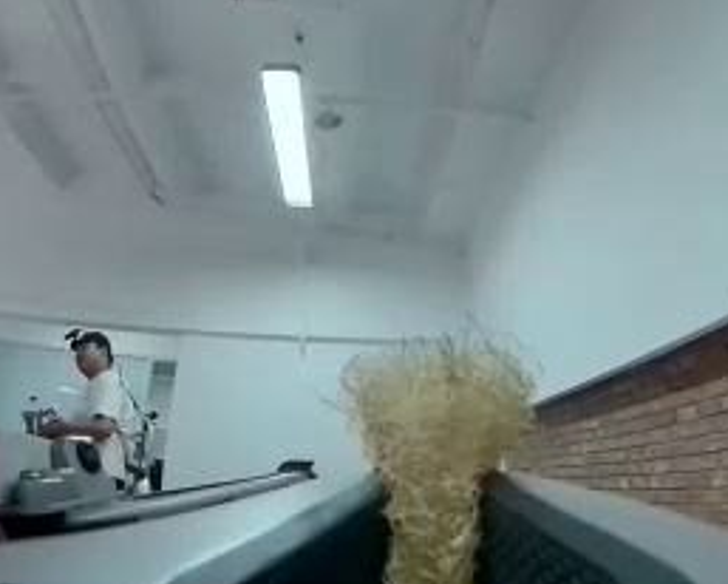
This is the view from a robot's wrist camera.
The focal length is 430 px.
1. How far from the camera would you say the spot at (686, 440) is?
A: 1.25 m B: 1.84 m
A
2. How far are the spot at (536, 443) and the spot at (279, 267) from each other?
A: 11.49 m B: 2.55 m C: 24.39 m D: 5.41 m
B
3. Work out whether the spot at (536, 443) or the spot at (279, 267) is the more distant one.
A: the spot at (279, 267) B: the spot at (536, 443)
A
4. Depth order question: does the spot at (236, 358) come after the spot at (327, 117) going away from the camera?
A: Yes B: No
A
